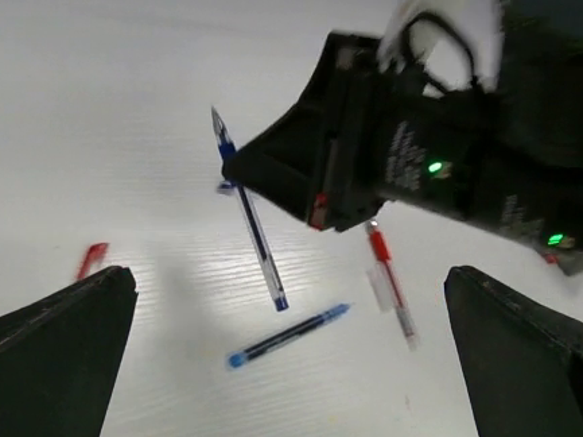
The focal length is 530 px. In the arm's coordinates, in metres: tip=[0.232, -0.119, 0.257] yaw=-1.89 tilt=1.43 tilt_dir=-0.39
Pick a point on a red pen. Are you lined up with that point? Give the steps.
Red pen: pixel (376, 238)
Spot straight below the gripper: (137, 414)
Offset right in the image ≈ 0.194 m
Offset up in the image ≈ 0.169 m
Image right, in the arm's axes = (cos(yaw), sin(yaw)) = (cos(-1.89), sin(-1.89)) = (-0.314, -0.949)
Image up, in the arm's axes = (-sin(yaw), cos(yaw)) = (0.949, -0.314)
Move = offset right × image right + offset up × image up = 0.194 × (-0.314, -0.949) + 0.169 × (0.949, -0.314) = (0.099, -0.237) m
Target = tip + move = (0.232, -0.119) + (0.099, -0.237) = (0.331, -0.356) m
Length of the move = √(0.099² + (-0.237)²) = 0.257 m
Lined up (within 0.02 m)? 0.257 ≥ 0.02, so no
